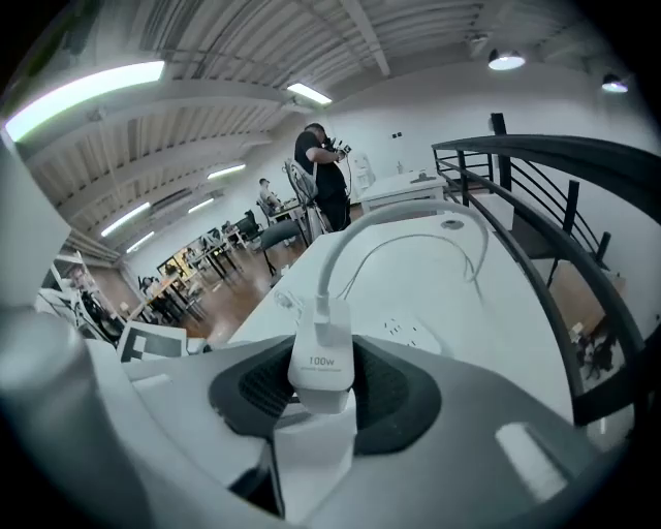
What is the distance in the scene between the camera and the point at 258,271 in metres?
3.144

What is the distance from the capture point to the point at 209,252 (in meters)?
2.957

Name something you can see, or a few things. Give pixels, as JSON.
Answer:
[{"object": "white block charger", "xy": [322, 362]}]

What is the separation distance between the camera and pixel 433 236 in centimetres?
36.4

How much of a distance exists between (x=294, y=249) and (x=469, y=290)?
326.9 cm

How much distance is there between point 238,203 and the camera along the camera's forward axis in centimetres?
500.3

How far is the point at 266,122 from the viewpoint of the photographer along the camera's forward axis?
9.443 ft

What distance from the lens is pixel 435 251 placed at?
1.036ft

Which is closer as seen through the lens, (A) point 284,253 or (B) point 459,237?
(B) point 459,237

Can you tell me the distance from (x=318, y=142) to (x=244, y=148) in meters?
4.307

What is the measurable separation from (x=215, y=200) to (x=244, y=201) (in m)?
1.465

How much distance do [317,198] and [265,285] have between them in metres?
1.883

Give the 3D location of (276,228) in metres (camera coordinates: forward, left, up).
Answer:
(1.374, 0.479, 0.284)

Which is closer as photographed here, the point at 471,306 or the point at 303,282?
the point at 471,306

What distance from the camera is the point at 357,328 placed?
24.4 centimetres

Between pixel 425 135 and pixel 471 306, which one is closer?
pixel 471 306

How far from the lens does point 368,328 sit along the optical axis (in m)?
0.237

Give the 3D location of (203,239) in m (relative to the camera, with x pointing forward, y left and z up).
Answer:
(2.873, 2.731, 0.453)
